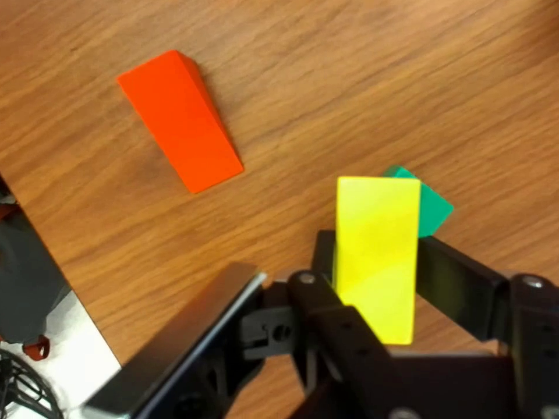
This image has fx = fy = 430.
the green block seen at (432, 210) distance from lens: 0.186 m
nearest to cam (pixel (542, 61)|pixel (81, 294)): pixel (542, 61)
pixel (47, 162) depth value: 0.231 m
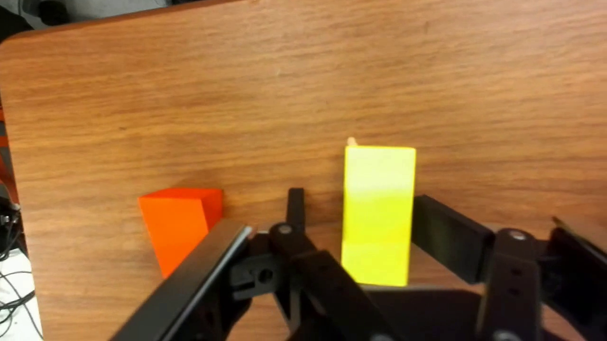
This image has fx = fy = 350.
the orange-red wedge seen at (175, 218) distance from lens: 0.157 m
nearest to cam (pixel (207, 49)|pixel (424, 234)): pixel (424, 234)
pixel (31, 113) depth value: 0.187 m
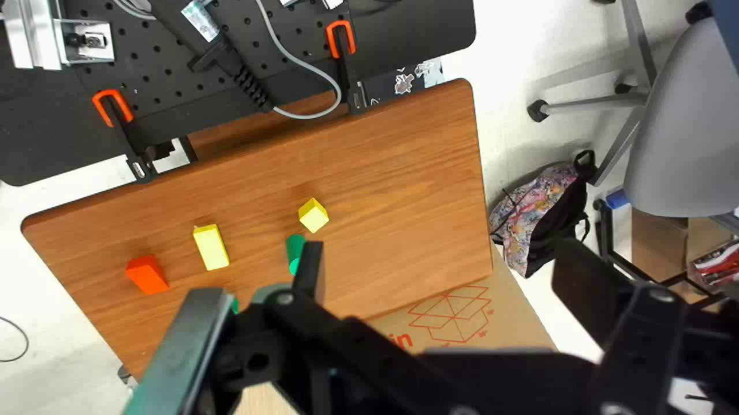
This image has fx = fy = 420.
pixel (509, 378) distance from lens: 0.084 m
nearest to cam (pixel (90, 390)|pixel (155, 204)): pixel (155, 204)
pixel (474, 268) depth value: 0.697 m
